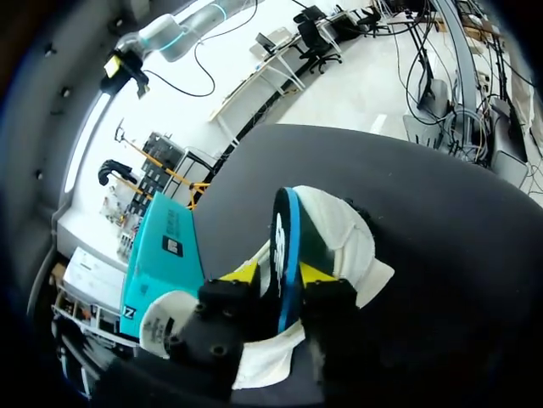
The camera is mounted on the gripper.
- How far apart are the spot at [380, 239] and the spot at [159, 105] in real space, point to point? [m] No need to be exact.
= 3.1
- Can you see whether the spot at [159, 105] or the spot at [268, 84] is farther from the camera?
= spot at [268, 84]
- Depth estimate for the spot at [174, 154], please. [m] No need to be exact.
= 2.2
